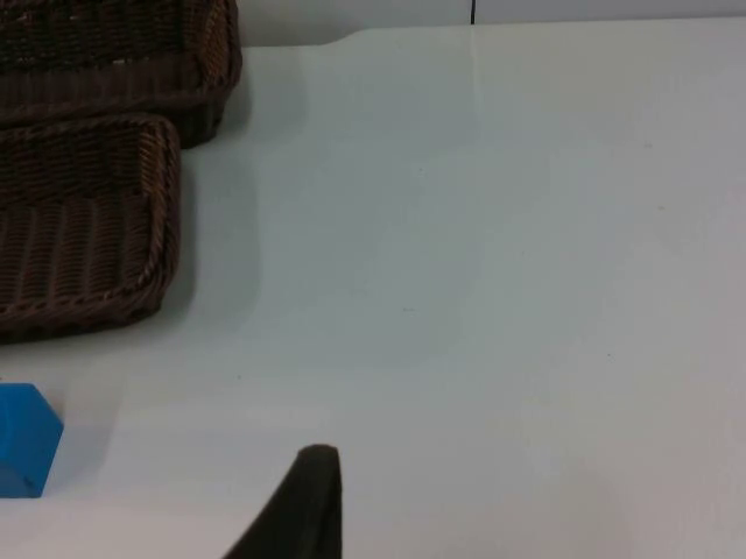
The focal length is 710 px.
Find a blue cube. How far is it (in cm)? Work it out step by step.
Position in the image: (29, 424)
Opposite edges: (31, 386), (31, 496)
Size in pixels = 496 - 386 = 110 px
Actual size ≈ 6.5 cm
Distance = focal length · actual size / size in pixels = 710 · 6.5 / 110 = 42.0 cm
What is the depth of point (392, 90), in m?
0.662
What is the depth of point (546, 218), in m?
0.544
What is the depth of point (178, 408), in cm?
45.0
